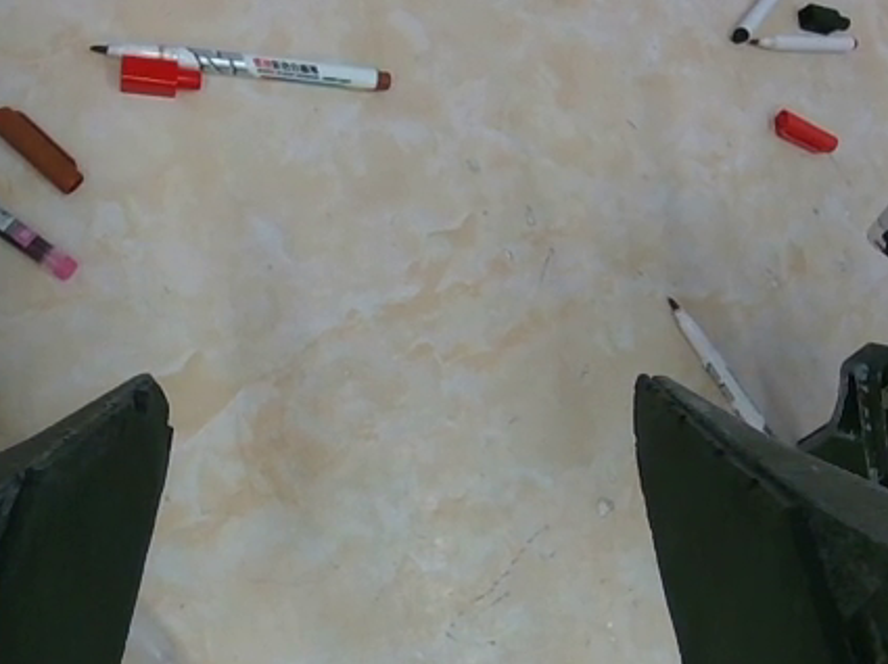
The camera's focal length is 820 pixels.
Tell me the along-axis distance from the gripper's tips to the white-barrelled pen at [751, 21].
About 364 millimetres.

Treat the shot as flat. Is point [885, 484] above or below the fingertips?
Below.

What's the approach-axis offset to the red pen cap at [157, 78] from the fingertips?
About 213 millimetres.

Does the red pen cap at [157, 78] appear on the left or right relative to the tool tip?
Left.

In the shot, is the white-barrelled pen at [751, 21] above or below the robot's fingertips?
Above.

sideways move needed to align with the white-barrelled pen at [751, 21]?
Right 210 millimetres.

